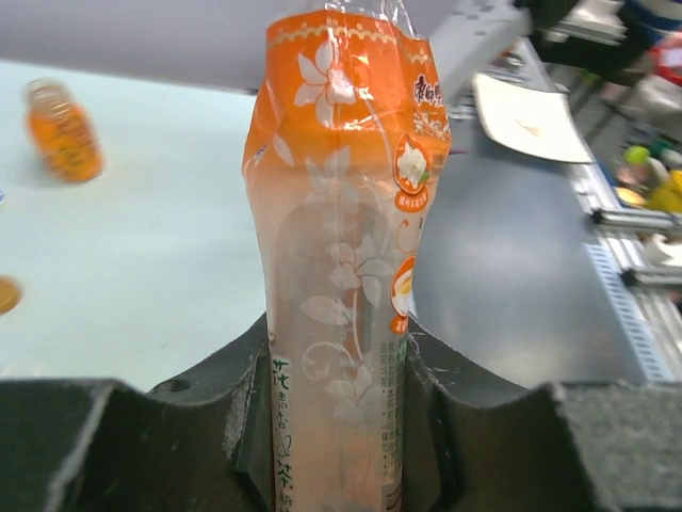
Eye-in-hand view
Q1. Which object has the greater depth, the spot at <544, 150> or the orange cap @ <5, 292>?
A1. spot at <544, 150>

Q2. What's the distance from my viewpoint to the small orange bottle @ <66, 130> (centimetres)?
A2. 45.9

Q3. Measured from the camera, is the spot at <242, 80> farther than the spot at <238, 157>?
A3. Yes.

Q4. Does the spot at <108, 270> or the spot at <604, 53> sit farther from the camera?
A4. spot at <604, 53>

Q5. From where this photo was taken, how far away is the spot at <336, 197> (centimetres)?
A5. 8.2

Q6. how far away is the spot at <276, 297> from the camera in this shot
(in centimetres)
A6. 9.0

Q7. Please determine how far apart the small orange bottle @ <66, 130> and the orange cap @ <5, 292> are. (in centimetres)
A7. 18.5

